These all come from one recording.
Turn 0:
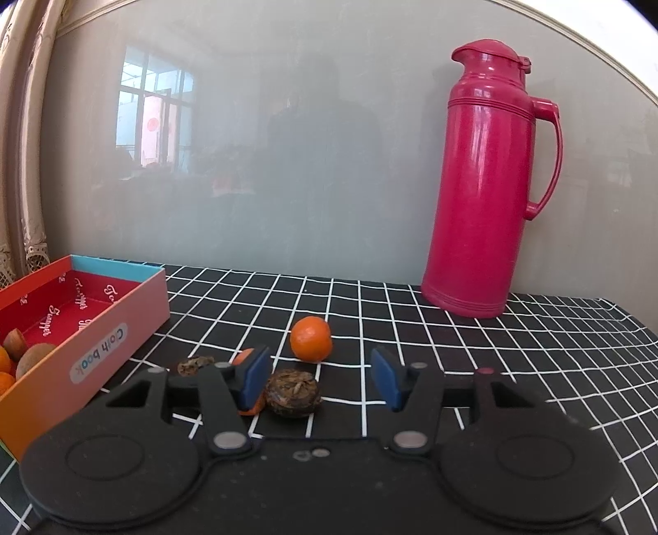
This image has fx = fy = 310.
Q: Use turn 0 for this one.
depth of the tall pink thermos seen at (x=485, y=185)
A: about 334mm
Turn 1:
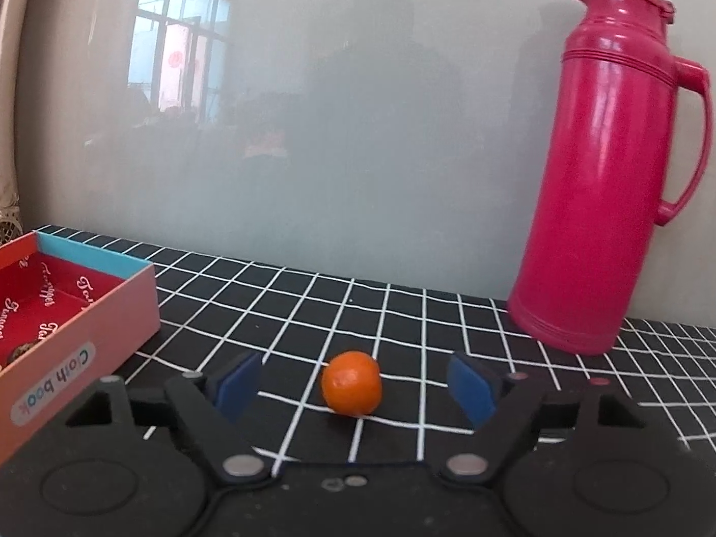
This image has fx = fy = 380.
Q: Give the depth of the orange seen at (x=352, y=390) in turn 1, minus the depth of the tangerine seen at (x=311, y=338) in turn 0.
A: -44mm
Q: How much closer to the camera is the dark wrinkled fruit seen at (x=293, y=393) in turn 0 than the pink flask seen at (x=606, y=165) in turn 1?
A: 75mm
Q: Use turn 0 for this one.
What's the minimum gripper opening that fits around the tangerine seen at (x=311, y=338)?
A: about 37mm
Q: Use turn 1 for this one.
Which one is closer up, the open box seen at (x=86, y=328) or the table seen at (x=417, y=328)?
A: the open box
